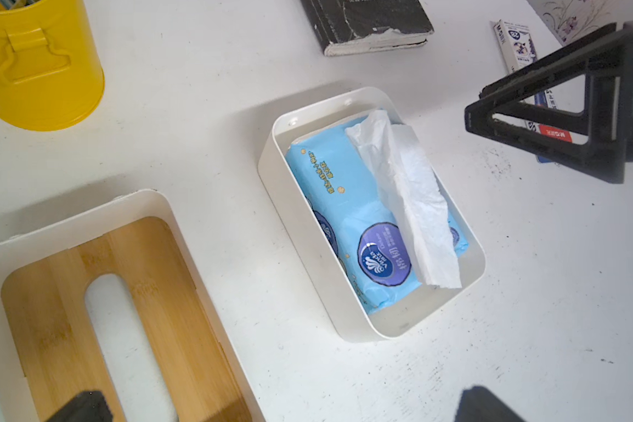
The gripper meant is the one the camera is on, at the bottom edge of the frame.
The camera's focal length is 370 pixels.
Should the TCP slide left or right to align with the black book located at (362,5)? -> Right.
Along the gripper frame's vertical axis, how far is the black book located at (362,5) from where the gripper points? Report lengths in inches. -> Up by 3 inches.
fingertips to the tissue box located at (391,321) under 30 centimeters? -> Yes.
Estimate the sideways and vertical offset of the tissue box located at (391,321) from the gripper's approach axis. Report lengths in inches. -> Right by 3 inches, then down by 4 inches.
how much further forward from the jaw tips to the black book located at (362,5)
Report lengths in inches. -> 17 inches.
